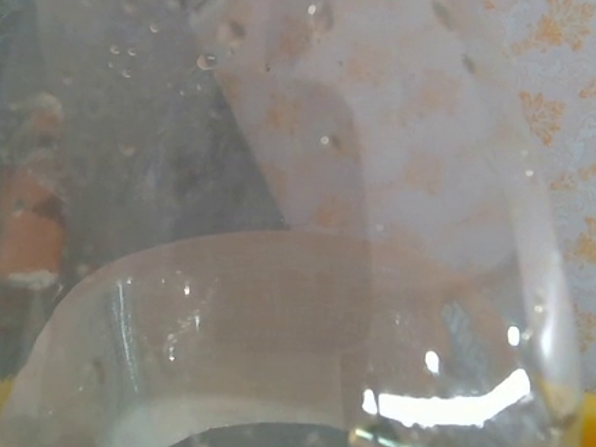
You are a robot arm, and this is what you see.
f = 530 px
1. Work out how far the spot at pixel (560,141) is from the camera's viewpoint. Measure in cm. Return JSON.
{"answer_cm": 54.0}
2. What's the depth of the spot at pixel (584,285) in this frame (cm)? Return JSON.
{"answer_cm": 55.8}
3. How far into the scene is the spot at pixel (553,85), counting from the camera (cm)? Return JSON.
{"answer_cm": 53.1}
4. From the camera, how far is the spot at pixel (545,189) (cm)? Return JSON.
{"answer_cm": 53.7}
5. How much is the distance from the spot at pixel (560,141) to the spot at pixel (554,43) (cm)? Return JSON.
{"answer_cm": 9.6}
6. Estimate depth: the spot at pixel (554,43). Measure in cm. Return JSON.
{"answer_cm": 52.3}
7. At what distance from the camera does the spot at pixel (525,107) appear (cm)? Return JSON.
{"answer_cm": 54.5}
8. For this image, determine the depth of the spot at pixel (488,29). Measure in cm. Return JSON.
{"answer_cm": 53.8}
